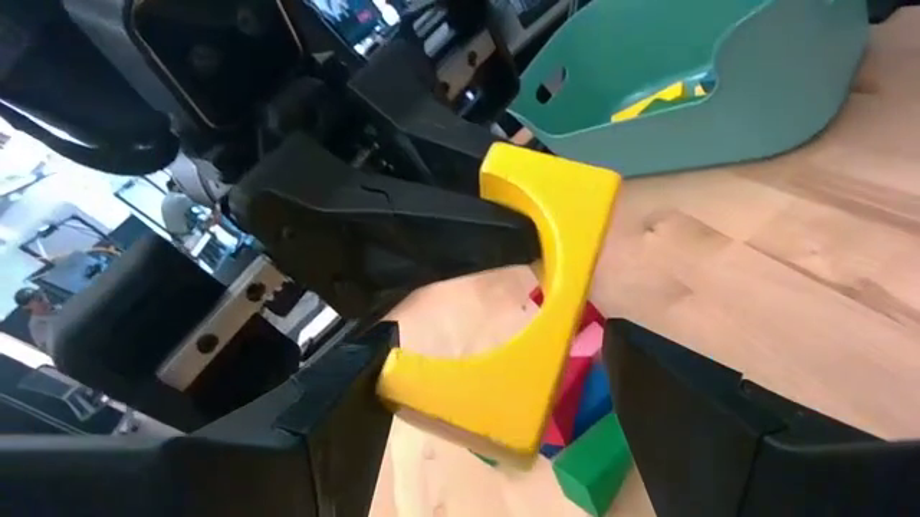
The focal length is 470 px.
The camera is separated from the yellow arch block at (477, 399) by eighty millimetres.
The camera is separated from the red block at (567, 417) by two hundred ninety-five millimetres.
Taken left-right from the claw, the red block at (567, 417) is located fifty-five millimetres right.
In the gripper frame, the vertical correction needed to align with the red block at (567, 417) is one hundred thirty-seven millimetres down.
Seen from the wrist camera, the yellow arch block at (477, 399) is offset from the fingertips by eight millimetres left.
